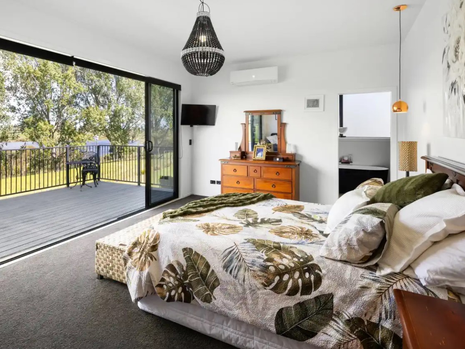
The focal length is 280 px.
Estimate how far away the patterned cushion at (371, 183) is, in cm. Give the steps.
Edge pixels: (356, 187), (384, 184)
Real size ~ 24.6 cm
Size in pixels = sqrt((384 - 356)**2 + (187 - 184)**2) = 28 px
Depth = focal length * real size / size in pixels = 280 * 24.6 / 28 = 246.0 cm
